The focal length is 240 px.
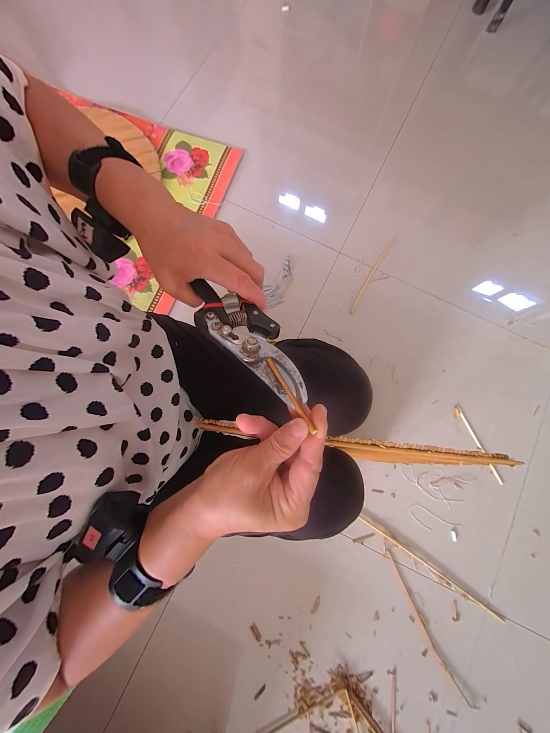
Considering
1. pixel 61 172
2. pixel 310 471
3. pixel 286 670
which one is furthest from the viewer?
pixel 286 670

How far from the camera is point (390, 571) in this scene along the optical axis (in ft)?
2.102

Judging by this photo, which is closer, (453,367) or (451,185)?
(453,367)

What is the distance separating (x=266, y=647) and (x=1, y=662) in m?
0.703

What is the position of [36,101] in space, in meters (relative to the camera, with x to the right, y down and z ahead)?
(-0.233, -0.259, 0.230)

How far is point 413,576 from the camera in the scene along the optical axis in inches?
25.21

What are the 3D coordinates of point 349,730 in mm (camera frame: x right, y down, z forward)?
(177, 869, 563)

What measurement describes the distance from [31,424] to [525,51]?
243.8 centimetres

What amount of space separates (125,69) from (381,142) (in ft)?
5.011

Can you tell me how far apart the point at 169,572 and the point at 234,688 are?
2.694 feet

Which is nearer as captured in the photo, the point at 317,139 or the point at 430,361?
the point at 430,361

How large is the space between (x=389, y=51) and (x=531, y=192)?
1.104m

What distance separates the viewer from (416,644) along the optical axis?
24.04 inches

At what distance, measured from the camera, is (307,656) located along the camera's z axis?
60.1 centimetres

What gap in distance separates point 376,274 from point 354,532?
0.791 metres

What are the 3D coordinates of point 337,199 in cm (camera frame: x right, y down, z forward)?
(56.7, -152.9, 215.4)

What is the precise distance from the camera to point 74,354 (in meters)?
0.189

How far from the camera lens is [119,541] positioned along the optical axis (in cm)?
20.5

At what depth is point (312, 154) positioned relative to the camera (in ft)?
6.578

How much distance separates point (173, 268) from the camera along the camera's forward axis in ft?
0.696

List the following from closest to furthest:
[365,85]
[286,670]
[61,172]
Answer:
[61,172], [286,670], [365,85]

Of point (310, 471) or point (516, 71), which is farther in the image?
point (516, 71)

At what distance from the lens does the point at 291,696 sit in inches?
22.70
